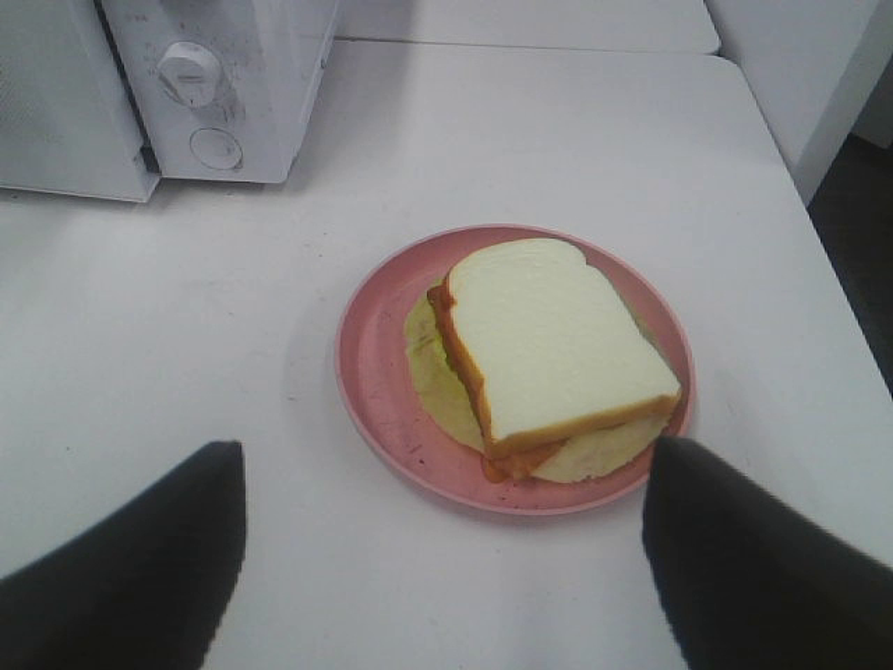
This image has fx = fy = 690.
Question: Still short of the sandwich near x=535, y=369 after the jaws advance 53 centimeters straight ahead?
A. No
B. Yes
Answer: A

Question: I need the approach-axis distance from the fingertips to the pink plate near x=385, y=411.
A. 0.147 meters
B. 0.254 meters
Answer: B

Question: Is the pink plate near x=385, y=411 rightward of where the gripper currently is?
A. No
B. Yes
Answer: A

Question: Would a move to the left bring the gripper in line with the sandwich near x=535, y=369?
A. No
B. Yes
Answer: A

